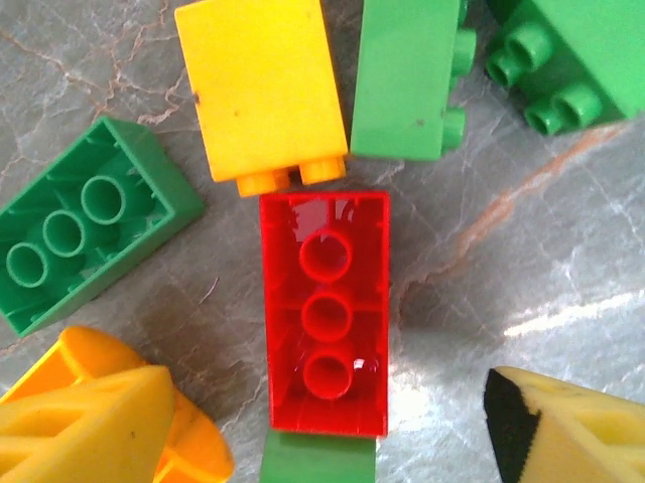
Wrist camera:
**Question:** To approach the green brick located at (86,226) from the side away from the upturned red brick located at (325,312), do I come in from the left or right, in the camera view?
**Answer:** Left.

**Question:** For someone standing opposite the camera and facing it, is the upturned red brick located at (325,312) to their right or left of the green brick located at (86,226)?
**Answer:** Left.

